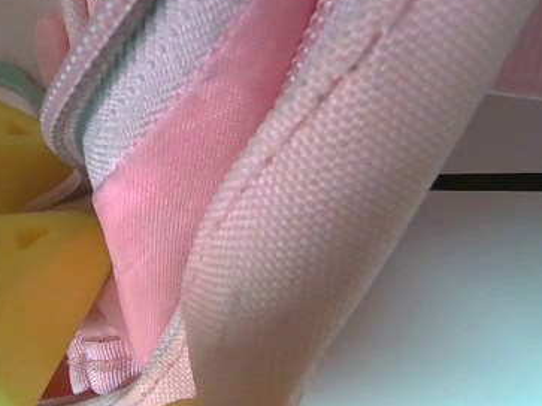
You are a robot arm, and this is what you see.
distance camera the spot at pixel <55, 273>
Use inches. ~4.0 inches
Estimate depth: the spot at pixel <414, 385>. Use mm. ~158 millimetres
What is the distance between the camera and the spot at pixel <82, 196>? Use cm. ~12.4 centimetres
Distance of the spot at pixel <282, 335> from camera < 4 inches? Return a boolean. True
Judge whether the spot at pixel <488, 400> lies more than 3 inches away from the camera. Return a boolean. True
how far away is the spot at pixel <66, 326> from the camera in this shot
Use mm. ~107 millimetres
